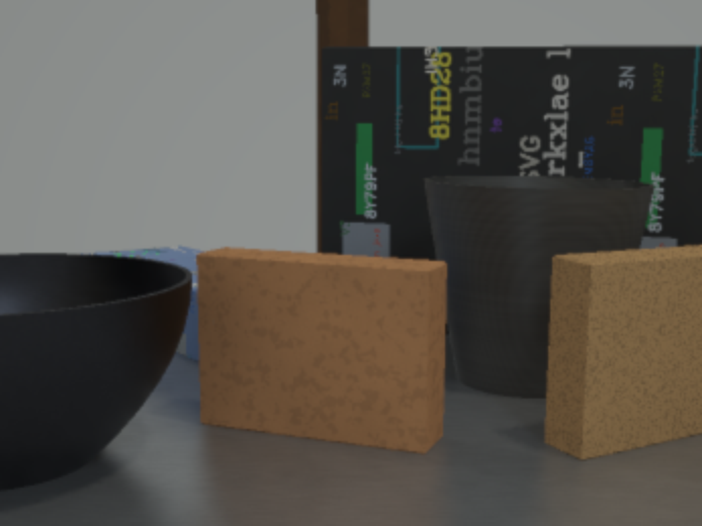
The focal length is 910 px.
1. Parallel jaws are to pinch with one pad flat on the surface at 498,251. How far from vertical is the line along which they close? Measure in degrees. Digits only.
80
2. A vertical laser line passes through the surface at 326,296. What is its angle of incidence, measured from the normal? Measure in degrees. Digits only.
90
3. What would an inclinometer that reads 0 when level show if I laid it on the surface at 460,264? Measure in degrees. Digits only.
79
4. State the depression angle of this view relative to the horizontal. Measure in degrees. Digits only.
8
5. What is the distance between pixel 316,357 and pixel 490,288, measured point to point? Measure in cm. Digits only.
7.9
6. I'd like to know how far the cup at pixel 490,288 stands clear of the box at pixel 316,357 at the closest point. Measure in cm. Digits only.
4.4
